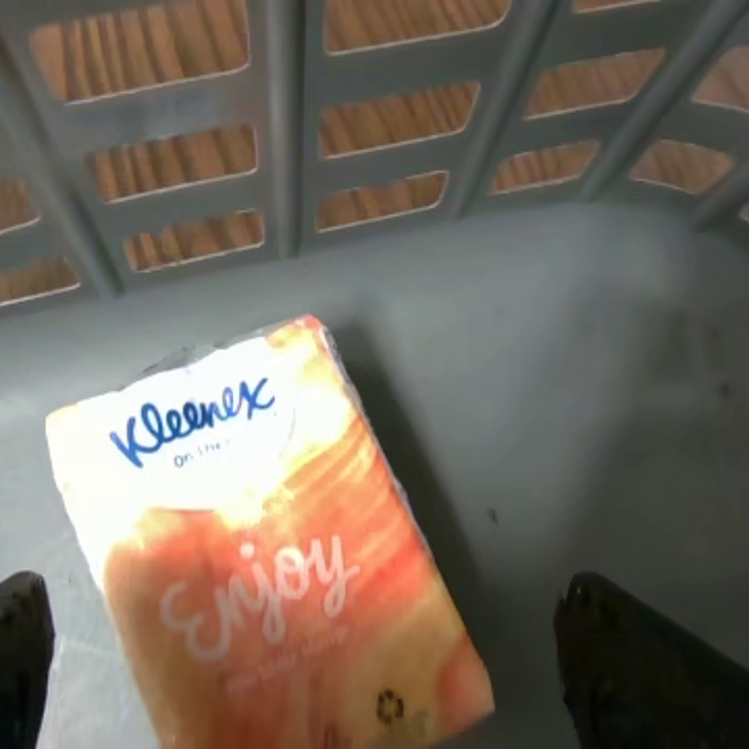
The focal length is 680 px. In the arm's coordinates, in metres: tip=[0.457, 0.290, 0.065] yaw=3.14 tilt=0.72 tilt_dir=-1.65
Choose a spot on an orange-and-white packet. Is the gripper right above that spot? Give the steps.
Orange-and-white packet: at (288, 623)
Spot straight below the gripper: (291, 610)
Gap right in the image ≈ 0.000 m
Gap up in the image ≈ -0.002 m
Image right, in the arm's axes = (cos(yaw), sin(yaw)) = (cos(3.14), sin(3.14)) = (-1.000, 0.002)
Image up, in the arm's axes = (-sin(yaw), cos(yaw)) = (-0.002, -1.000)
Move = gap right * image right + gap up * image up = 0.000 * (-1.000, 0.002) + (-0.002) * (-0.002, -1.000) = (0.000, 0.002) m
New position = tip + move = (0.457, 0.290) + (0.000, 0.002) = (0.457, 0.292) m
Length of the move = sqrt(0.000^2 + 0.002^2) = 0.002 m
Lined up (within 0.02 m)? 0.002 < 0.02, so yes
